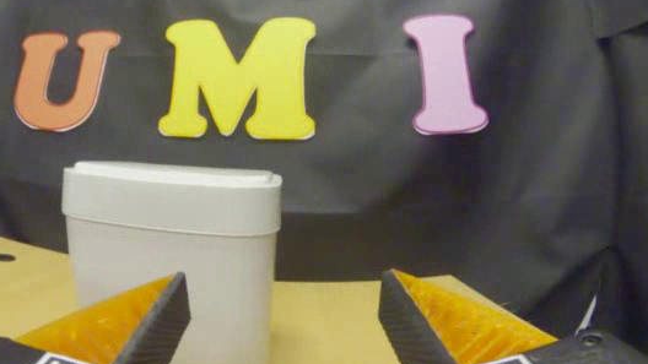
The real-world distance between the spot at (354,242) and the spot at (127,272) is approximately 0.582 metres.
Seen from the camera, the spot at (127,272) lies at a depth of 0.305 metres.
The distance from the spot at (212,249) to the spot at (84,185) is 0.126 metres.
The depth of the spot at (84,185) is 0.290 metres.
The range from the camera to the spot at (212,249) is 0.312 metres.
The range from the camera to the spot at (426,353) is 0.109 metres.
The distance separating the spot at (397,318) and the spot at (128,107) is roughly 0.883 metres.
